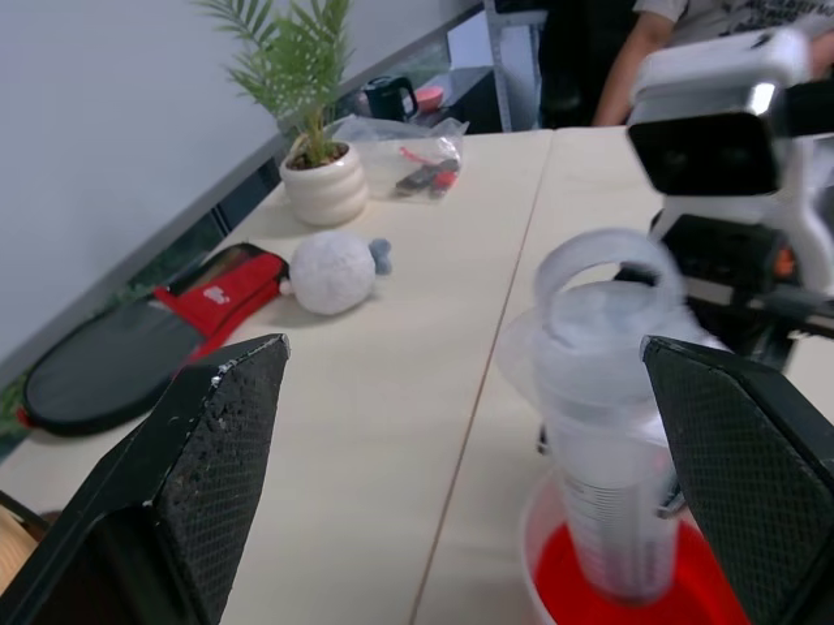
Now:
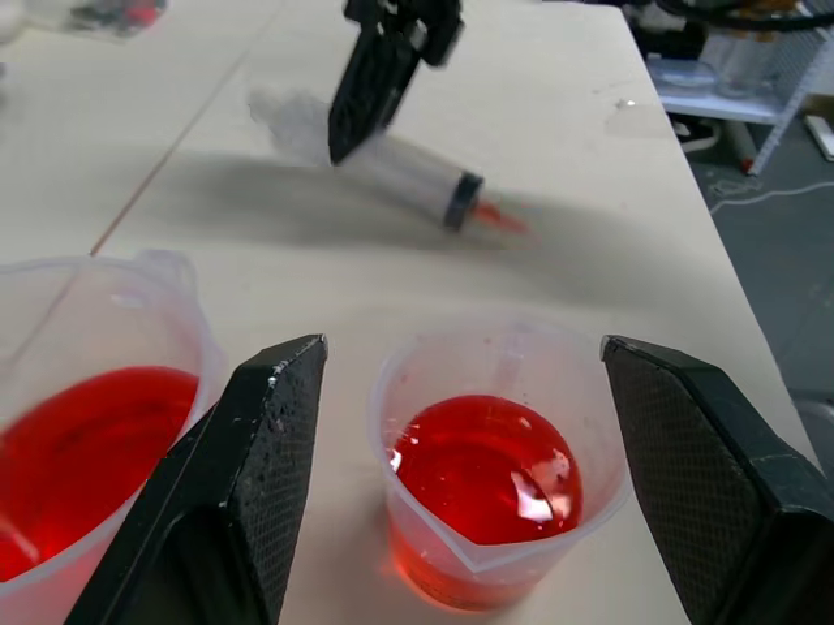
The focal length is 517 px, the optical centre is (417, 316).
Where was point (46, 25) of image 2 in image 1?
[378, 196]
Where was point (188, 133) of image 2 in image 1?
[514, 282]
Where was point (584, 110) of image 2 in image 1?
out of view
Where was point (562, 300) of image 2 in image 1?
out of view
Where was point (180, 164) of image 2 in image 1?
[518, 311]
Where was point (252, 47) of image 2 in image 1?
[536, 197]
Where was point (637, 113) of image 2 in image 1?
out of view
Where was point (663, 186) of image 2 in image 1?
out of view
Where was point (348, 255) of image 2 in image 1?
hidden
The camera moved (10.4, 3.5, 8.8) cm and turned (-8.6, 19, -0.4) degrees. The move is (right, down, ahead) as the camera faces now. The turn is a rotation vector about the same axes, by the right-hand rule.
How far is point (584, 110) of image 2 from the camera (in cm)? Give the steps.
In image 1: out of view, so can't triangulate
Depth ≈ 45.4 cm
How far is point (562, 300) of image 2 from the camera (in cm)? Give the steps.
In image 1: out of view, so can't triangulate
Depth ≈ 29.0 cm
